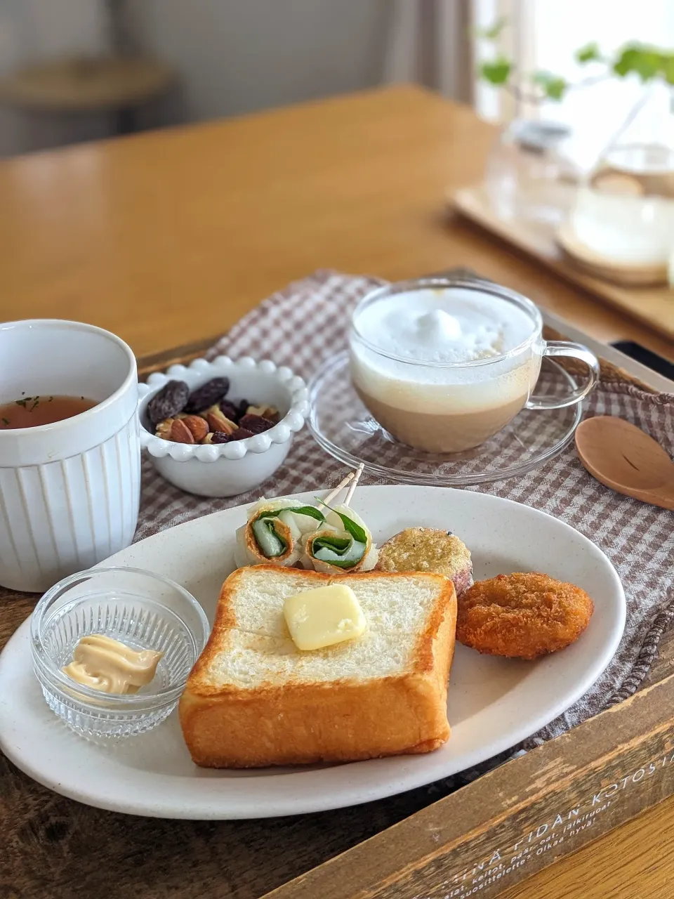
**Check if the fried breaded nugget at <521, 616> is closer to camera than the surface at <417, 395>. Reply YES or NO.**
YES

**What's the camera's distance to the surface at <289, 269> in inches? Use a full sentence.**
The estimated depth of the surface at <289, 269> from the camera is 38.5 in.

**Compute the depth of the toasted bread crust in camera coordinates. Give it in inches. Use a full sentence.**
Relative to the camera, the toasted bread crust sits at a depth of 21.7 in.

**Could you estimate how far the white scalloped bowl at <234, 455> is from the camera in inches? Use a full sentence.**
Along the camera's viewing axis, the white scalloped bowl at <234, 455> is 27.1 in out.

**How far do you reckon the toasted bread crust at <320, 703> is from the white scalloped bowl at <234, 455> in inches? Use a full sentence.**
The distance of the toasted bread crust at <320, 703> from the white scalloped bowl at <234, 455> is about 6.8 in.

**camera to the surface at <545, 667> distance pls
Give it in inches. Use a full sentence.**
The distance between the lens and the surface at <545, 667> is 23.3 in.

